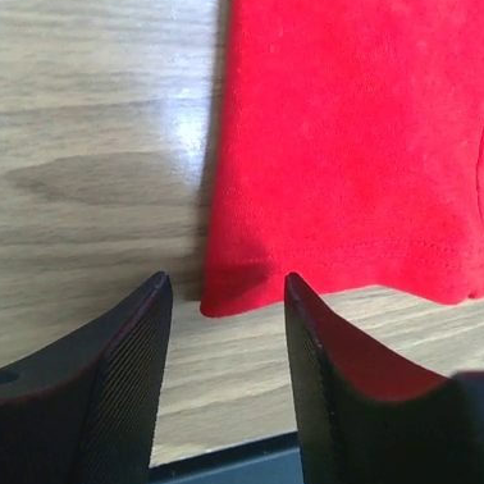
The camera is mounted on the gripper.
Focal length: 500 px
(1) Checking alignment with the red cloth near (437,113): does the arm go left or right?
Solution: Going by the photo, right.
